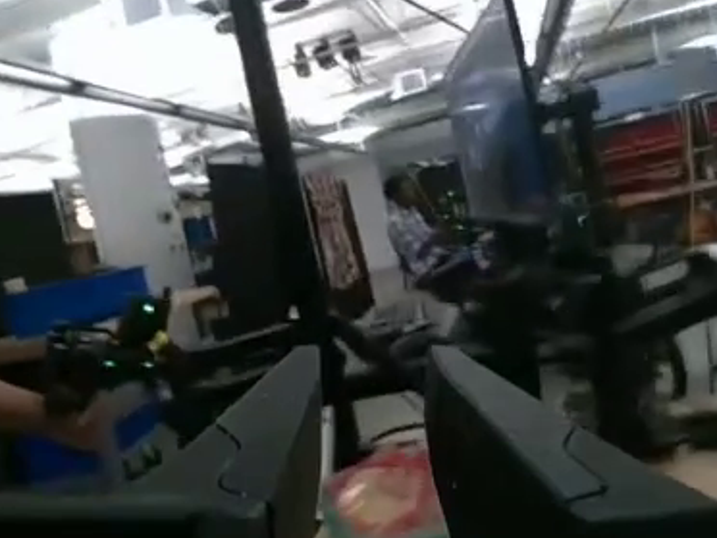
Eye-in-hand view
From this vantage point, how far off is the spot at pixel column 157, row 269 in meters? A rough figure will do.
It's roughly 4.4m from the lens.
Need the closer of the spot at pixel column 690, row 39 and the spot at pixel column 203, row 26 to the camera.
The spot at pixel column 203, row 26, I think.
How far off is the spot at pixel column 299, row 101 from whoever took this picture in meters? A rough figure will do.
It's 5.9m away.
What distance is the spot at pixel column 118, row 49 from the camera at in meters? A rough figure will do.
Close to 4.6m.
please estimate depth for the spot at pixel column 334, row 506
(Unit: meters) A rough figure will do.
Around 0.7m.
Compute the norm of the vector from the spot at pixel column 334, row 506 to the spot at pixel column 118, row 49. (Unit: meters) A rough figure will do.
Straight line: 4.7m.
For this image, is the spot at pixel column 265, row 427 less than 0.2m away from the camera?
Yes
